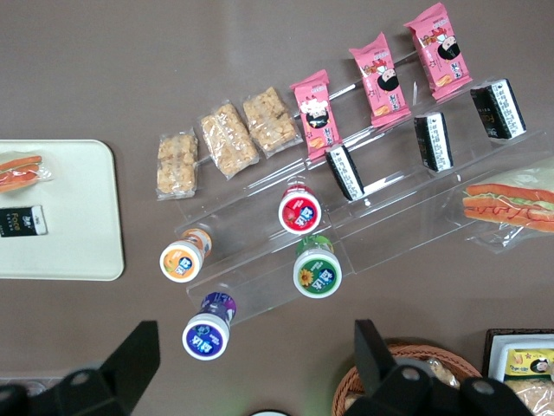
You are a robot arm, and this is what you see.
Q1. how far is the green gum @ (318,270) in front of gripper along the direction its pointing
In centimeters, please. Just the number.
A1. 21.7

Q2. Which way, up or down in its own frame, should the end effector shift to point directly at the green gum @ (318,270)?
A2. down

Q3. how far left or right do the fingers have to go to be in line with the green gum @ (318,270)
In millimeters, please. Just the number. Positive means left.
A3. -50

